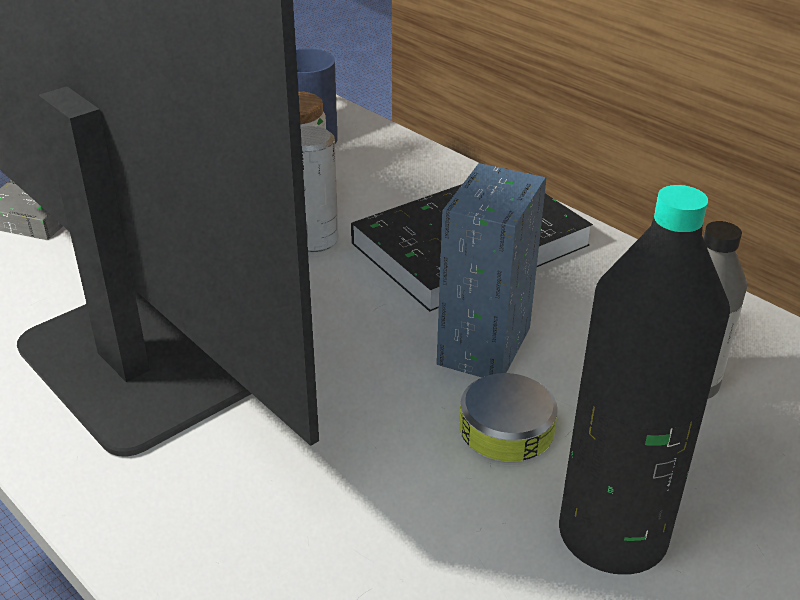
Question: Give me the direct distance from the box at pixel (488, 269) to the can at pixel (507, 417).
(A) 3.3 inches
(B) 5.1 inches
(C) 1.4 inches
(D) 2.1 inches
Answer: B

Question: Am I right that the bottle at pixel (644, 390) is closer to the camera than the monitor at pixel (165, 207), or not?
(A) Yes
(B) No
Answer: A

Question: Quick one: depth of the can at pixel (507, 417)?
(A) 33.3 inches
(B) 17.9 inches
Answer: A

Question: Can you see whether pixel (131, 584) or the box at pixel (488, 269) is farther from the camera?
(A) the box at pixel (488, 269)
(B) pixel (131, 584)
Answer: A

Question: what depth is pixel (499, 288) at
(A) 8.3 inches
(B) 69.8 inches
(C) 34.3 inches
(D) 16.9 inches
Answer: C

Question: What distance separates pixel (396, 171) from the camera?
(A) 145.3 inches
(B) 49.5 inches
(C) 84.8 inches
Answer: B

